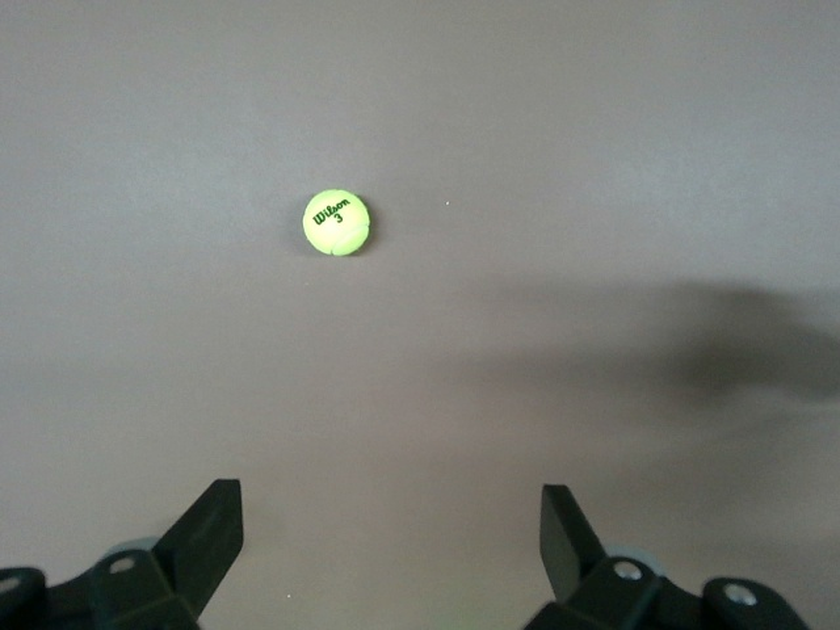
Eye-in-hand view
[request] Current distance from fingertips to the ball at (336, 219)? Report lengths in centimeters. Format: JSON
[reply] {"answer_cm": 39.2}
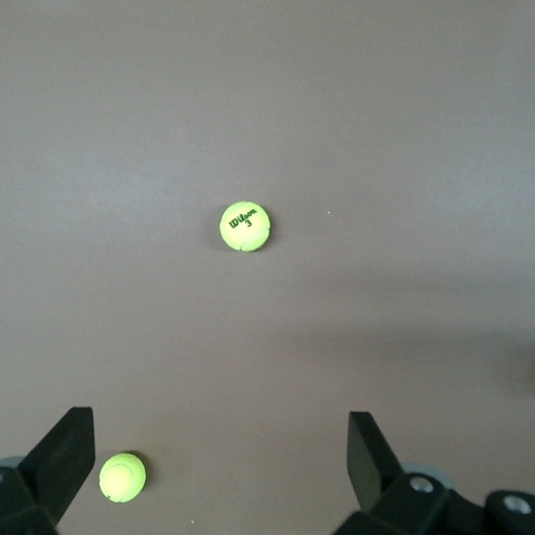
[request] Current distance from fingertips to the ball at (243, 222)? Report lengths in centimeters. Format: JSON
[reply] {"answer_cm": 43.2}
